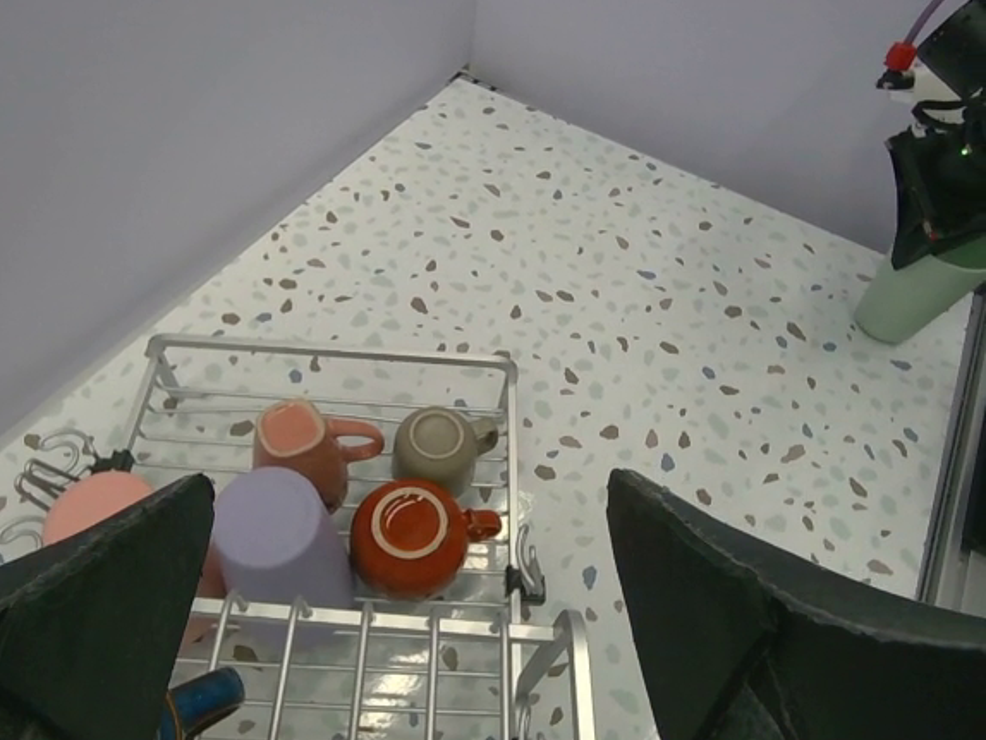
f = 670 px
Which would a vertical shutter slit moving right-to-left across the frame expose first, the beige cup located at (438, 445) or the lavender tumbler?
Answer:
The beige cup
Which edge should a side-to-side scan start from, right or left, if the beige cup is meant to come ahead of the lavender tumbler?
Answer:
Right
